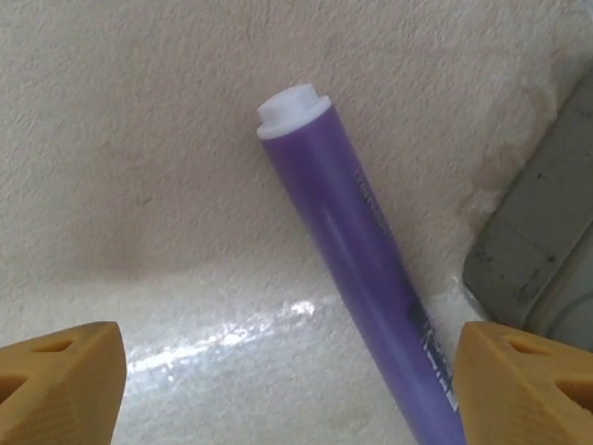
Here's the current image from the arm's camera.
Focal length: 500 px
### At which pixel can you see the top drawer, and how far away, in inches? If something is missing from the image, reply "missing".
missing

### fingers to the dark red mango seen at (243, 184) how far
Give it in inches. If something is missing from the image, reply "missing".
missing

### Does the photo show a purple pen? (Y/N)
Y

